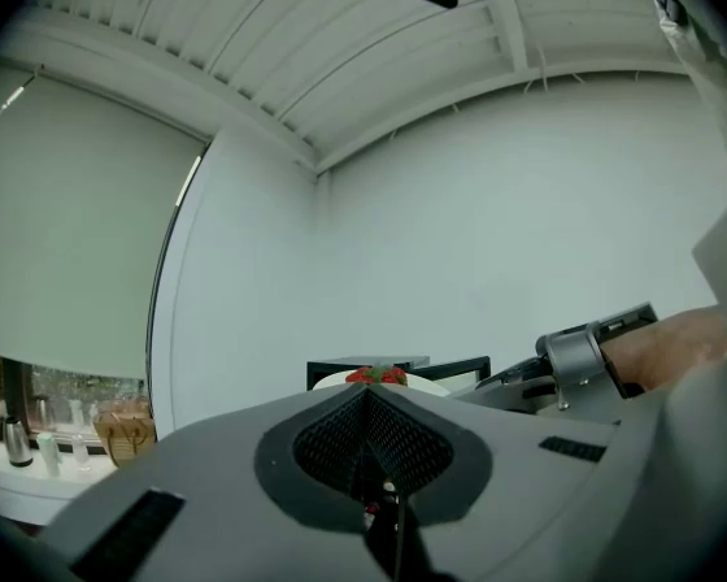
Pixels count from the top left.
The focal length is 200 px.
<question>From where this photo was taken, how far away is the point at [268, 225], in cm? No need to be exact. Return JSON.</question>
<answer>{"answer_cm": 129}</answer>
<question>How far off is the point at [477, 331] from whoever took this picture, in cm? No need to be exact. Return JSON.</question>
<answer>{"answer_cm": 90}</answer>
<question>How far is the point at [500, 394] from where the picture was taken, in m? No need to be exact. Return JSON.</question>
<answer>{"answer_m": 0.11}</answer>
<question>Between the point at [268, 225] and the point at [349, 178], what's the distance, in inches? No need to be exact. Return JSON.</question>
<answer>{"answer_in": 33}</answer>
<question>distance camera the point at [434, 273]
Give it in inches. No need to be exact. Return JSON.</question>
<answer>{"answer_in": 42}</answer>
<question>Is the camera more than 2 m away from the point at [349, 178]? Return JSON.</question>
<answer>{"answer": false}</answer>
